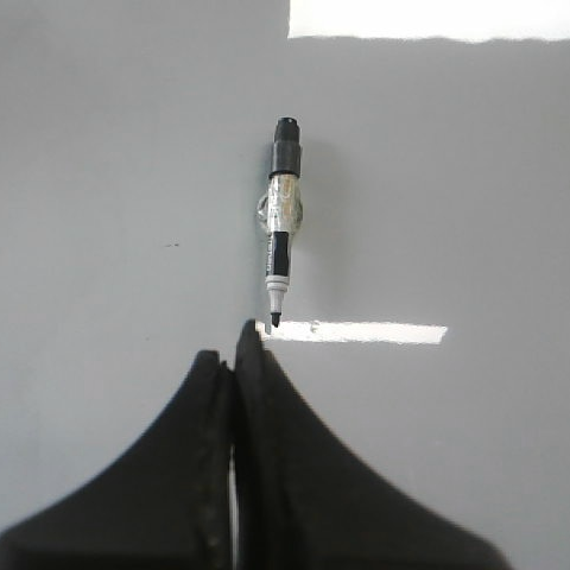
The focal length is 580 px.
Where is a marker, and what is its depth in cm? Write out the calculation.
Position in the image: (282, 207)
Endpoints: (279, 120), (282, 302)
Apparent size = sqrt((282 - 279)**2 + (302 - 120)**2) = 182 px
Actual size ~ 11.9 cm
Depth = focal length * actual size / apparent size = 580 * 11.9 / 182 = 37.9 cm
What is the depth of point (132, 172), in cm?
39.3
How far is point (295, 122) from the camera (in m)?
0.382
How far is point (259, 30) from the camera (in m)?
0.419
